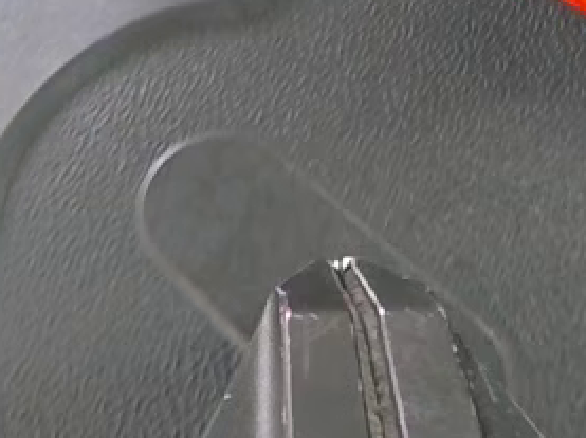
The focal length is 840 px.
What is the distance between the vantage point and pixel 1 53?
0.14 m

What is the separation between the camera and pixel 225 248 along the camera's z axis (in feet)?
0.39

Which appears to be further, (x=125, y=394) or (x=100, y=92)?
(x=100, y=92)

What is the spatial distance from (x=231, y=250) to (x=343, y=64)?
3.6 centimetres

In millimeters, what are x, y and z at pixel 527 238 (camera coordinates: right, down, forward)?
(32, 3, 114)

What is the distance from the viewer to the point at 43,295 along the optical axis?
11.9 cm

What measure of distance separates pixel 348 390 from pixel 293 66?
0.08m

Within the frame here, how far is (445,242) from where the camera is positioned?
0.12m

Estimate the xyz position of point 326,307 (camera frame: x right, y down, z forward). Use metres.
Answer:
(0.003, 0.008, 0.077)

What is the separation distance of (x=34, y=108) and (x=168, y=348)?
0.05 metres

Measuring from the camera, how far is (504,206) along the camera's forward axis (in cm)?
11.6

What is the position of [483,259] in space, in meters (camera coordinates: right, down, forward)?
(0.025, 0.005, 0.113)

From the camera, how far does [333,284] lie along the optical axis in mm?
88

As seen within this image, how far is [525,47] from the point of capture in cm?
12.9

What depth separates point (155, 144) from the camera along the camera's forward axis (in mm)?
129

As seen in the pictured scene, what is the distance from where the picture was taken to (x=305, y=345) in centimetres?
7.0

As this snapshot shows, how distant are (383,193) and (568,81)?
1.29 inches

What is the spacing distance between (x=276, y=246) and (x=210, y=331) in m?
0.01
